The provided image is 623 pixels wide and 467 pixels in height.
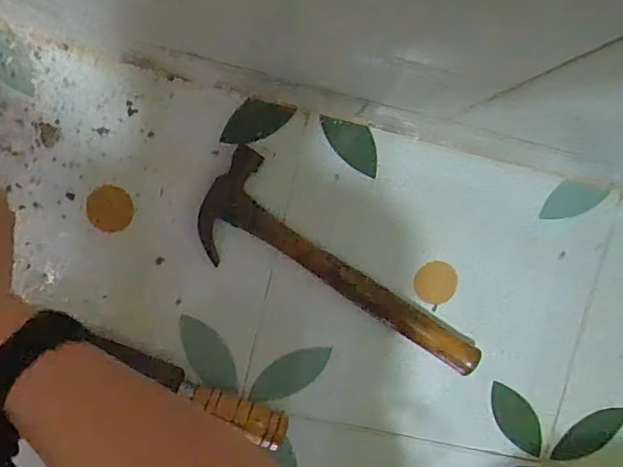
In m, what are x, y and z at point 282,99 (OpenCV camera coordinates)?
(-0.025, -0.117, 0.456)

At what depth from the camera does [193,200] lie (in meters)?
0.463

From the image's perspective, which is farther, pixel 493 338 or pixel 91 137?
pixel 493 338

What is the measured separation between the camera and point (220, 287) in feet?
1.562

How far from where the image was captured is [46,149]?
45.2 cm

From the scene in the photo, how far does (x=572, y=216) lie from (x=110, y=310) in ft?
1.412

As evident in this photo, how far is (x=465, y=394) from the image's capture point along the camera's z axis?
50.1 centimetres

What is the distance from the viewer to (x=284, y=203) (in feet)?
1.533

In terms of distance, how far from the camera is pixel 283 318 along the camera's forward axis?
485 mm

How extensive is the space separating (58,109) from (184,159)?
4.44 inches

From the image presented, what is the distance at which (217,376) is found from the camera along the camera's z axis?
48.1cm

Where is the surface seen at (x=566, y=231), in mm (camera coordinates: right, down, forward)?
(234, -2, 484)

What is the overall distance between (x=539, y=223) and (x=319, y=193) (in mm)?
203

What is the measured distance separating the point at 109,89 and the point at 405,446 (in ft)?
1.398

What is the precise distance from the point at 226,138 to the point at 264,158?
38mm

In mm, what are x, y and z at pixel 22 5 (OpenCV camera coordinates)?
(-234, -184, 426)

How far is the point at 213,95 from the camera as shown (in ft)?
1.490

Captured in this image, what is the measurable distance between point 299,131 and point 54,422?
0.289 m

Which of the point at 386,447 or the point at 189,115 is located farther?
the point at 386,447

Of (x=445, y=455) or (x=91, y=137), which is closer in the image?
(x=91, y=137)

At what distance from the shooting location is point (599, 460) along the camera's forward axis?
2.038 ft
